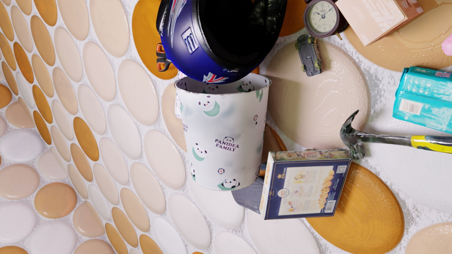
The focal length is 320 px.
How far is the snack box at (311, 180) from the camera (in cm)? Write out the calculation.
Edges: (263, 184), (344, 184)
Actual size ≈ 18.9 cm
Size in pixels = 344 - 263 = 81 px
Depth = focal length * actual size / size in pixels = 320 * 18.9 / 81 = 74.7 cm
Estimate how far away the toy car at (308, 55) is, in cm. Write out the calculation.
Edges: (303, 34), (312, 76)
Actual size ≈ 9.2 cm
Size in pixels = sqrt((312 - 303)^2 + (76 - 34)^2) = 43 px
Depth = focal length * actual size / size in pixels = 320 * 9.2 / 43 = 68.5 cm
